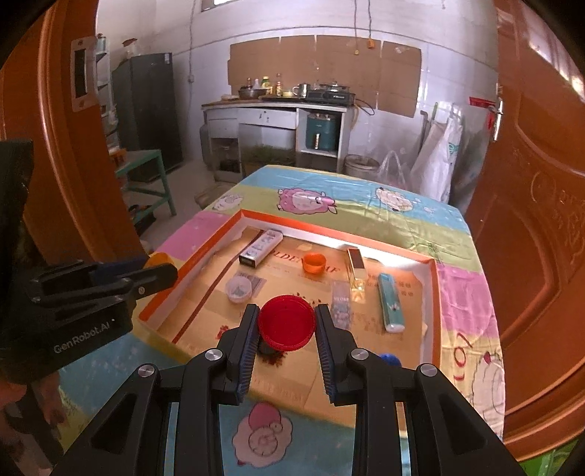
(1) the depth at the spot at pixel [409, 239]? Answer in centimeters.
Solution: 35.8 cm.
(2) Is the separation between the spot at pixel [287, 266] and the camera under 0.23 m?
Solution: No.
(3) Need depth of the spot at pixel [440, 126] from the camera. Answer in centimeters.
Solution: 108.8 cm.
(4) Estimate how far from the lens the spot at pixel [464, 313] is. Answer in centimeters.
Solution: 23.3 cm.
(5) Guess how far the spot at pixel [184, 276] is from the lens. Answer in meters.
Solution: 0.256 m.
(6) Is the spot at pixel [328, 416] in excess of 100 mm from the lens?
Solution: Yes.
